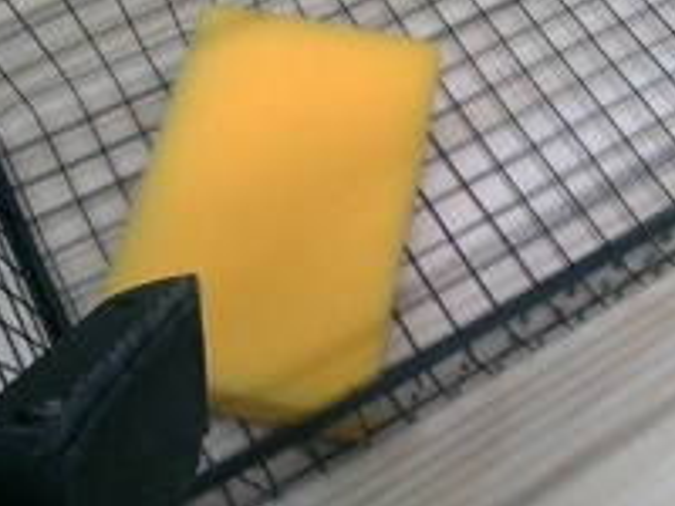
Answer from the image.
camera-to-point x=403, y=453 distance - 196 millimeters
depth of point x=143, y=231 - 189 millimeters
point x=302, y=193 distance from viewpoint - 189 millimeters
